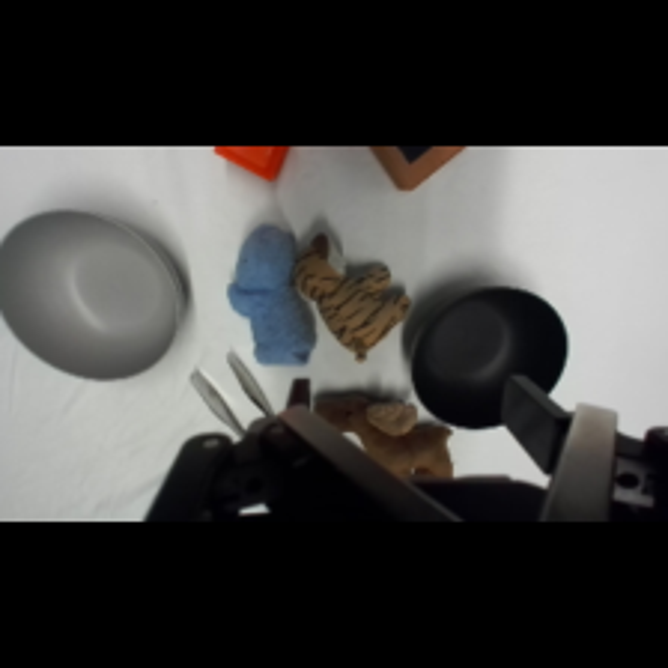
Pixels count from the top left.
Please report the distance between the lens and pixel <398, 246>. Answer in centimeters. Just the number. 41
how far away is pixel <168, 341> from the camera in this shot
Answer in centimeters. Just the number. 40
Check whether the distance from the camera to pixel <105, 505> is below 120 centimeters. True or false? True
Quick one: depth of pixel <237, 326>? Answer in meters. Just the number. 0.44
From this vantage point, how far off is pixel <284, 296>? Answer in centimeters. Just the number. 38
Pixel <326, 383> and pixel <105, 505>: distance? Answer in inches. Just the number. 15
